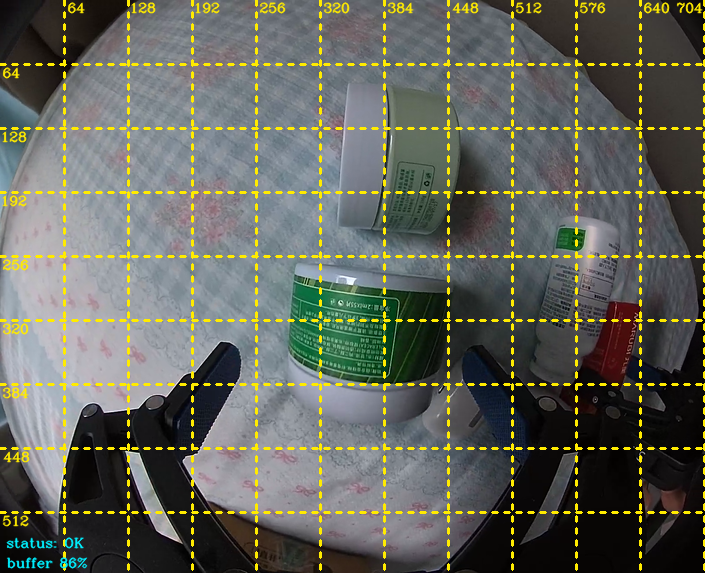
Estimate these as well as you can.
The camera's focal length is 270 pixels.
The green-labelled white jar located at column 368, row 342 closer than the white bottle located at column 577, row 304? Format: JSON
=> {"answer": true}
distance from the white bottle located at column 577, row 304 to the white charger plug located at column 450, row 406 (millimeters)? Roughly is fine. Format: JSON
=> {"answer_mm": 94}
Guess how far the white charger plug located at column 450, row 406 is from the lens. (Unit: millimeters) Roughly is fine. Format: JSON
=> {"answer_mm": 134}
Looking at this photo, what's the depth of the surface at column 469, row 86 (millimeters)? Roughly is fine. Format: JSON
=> {"answer_mm": 133}
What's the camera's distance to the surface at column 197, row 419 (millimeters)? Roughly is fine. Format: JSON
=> {"answer_mm": 68}
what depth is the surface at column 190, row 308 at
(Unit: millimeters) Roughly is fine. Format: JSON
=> {"answer_mm": 125}
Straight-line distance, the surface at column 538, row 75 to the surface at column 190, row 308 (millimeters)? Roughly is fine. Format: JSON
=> {"answer_mm": 295}
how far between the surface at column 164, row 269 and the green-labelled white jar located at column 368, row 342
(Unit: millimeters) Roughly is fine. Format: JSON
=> {"answer_mm": 119}
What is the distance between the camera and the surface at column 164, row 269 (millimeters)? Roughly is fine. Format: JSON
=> {"answer_mm": 124}
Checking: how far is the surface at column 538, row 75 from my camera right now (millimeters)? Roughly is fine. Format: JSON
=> {"answer_mm": 134}
